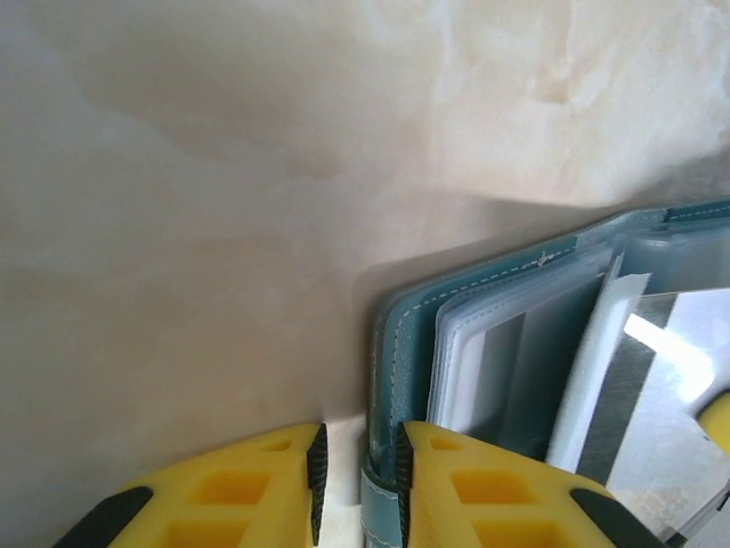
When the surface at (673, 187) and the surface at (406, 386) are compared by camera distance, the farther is the surface at (673, 187).
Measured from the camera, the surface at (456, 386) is 10 centimeters away.
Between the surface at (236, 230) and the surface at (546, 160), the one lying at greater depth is the surface at (546, 160).
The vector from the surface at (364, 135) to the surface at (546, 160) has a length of 5 centimeters.
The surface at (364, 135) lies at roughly 7 centimeters from the camera.
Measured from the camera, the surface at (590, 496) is 6 centimeters away.
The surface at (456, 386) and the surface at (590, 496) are 4 centimeters apart.
